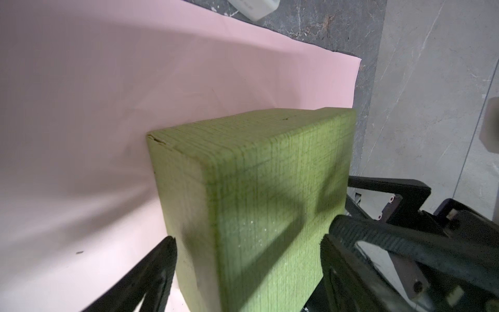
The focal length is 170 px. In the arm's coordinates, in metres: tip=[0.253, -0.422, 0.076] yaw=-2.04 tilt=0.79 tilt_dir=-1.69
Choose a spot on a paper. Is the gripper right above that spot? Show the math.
Paper: at (113, 69)
Spot straight below the gripper: (247, 248)
Error right in the picture ~ -0.038 m
Error up in the picture ~ 0.087 m
Picture right, in the arm's axes = (cos(yaw), sin(yaw)) = (cos(-2.04), sin(-2.04)) = (-0.452, -0.892)
Picture up, in the arm's axes = (-sin(yaw), cos(yaw)) = (0.892, -0.452)
Move = error right * picture right + error up * picture up = -0.038 * (-0.452, -0.892) + 0.087 * (0.892, -0.452) = (0.095, -0.005) m
Target = tip + move = (0.253, -0.422) + (0.095, -0.005) = (0.348, -0.427) m
Length of the move = sqrt(0.095**2 + (-0.005)**2) = 0.095 m
Lined up (within 0.02 m)? 0.095 >= 0.02, so no
